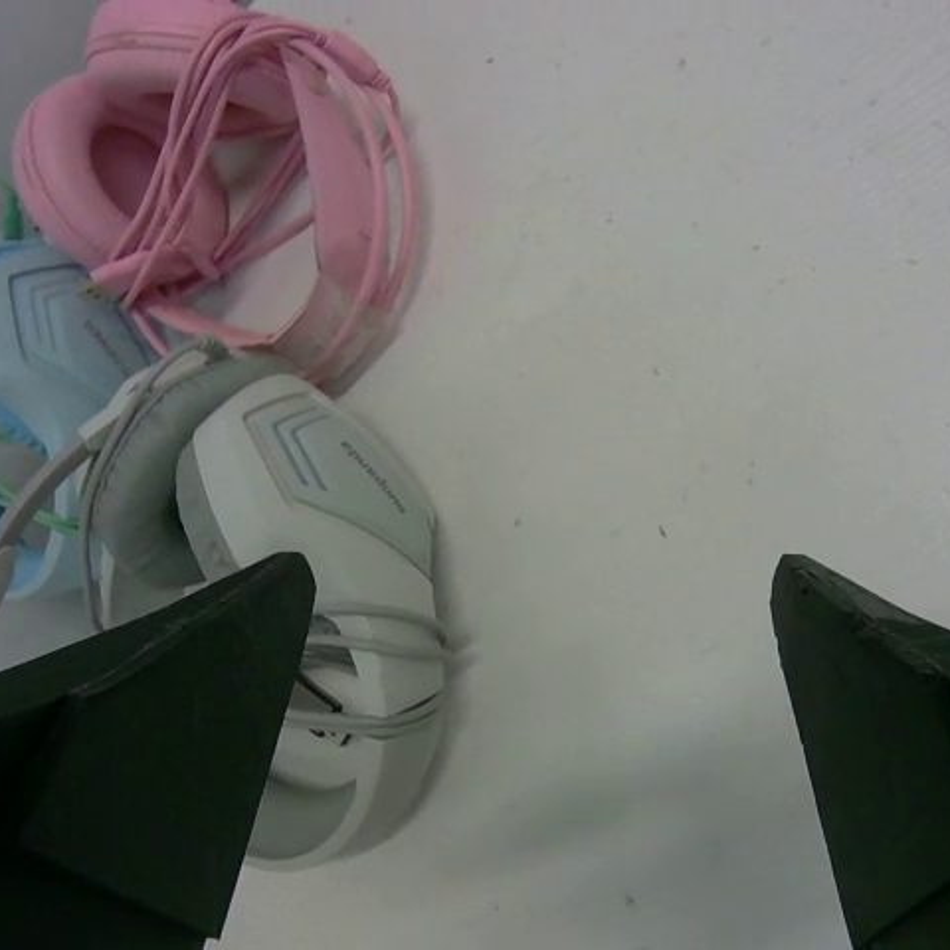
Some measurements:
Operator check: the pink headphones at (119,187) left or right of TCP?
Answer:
Left
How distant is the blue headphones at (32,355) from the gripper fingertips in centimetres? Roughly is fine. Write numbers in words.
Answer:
Thirty-six centimetres
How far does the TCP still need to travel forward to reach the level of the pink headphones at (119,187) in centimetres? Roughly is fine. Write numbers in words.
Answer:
Twenty-eight centimetres
